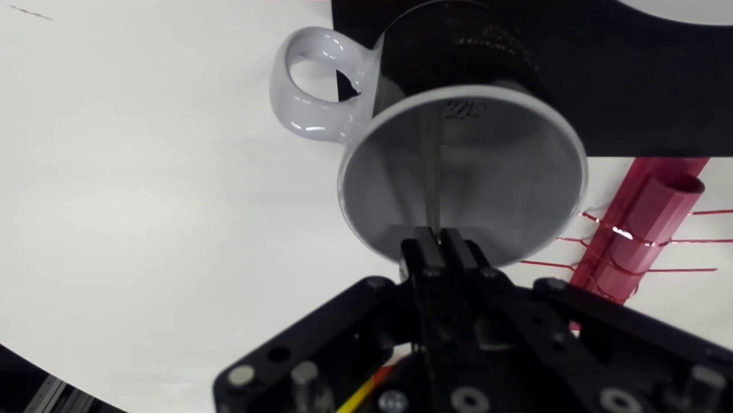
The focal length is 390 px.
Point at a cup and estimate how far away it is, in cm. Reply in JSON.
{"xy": [454, 96], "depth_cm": 12.1}
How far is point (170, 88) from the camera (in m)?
0.233
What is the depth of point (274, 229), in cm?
30.6
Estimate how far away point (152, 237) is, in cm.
32.1
